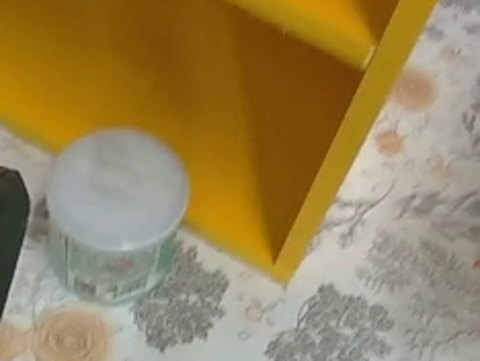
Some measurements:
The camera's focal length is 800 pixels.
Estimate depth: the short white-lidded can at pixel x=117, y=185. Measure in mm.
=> ~385 mm.
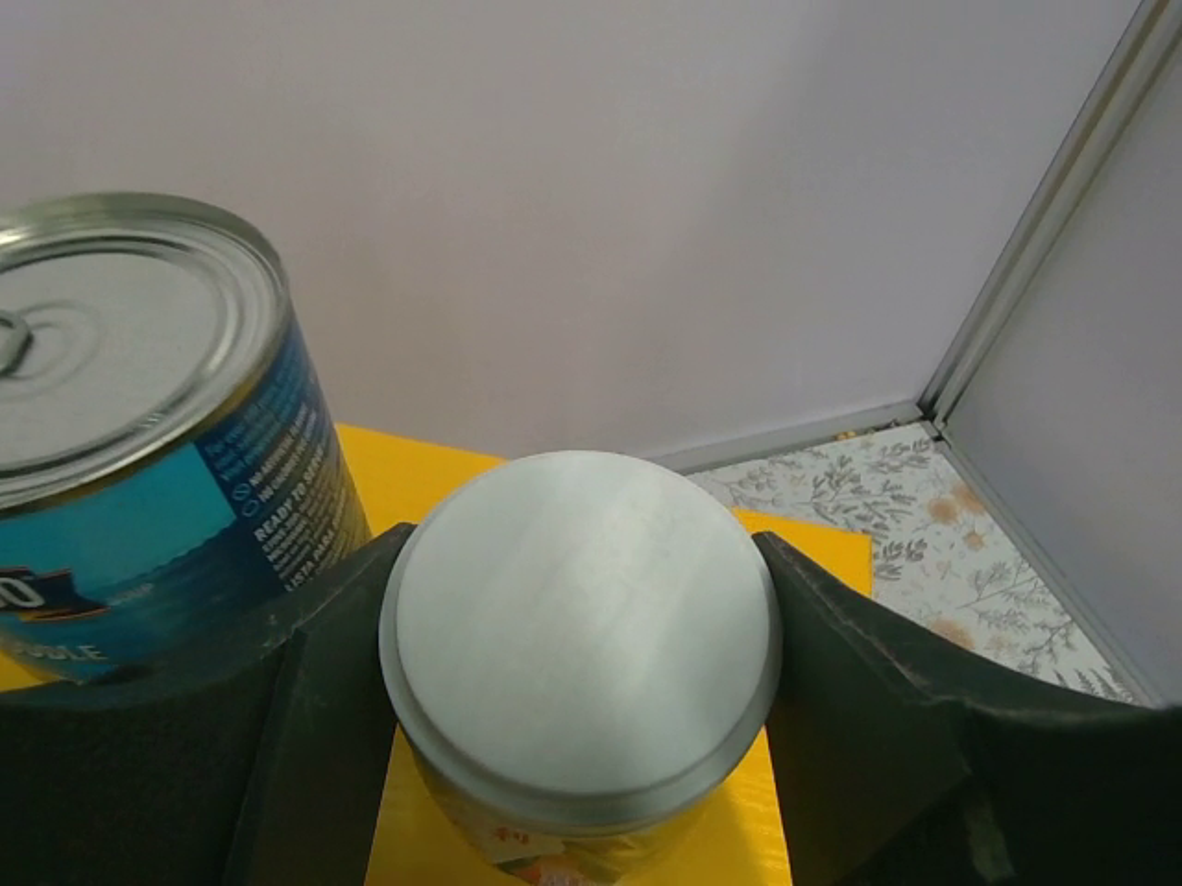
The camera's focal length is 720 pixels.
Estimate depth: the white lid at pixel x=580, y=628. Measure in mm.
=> ~108 mm.
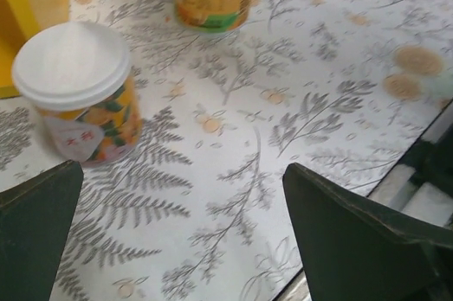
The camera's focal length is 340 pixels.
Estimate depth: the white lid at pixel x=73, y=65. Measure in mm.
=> ~184 mm.
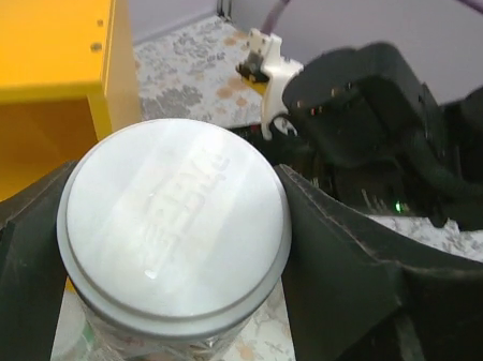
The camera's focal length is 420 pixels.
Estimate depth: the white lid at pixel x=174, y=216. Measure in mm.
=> ~112 mm.
